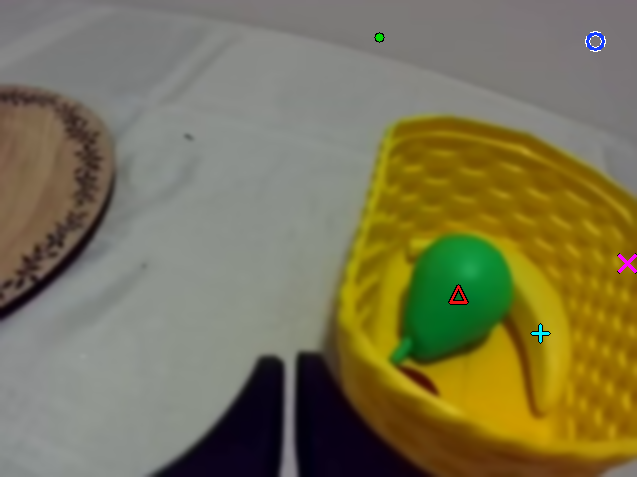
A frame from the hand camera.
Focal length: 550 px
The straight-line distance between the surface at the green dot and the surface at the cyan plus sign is 17 inches.
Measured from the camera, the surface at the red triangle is 12 inches away.
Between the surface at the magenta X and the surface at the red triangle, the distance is 5 inches.
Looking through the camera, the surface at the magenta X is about 12 inches away.
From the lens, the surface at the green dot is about 24 inches away.
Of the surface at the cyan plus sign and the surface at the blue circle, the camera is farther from the surface at the blue circle.
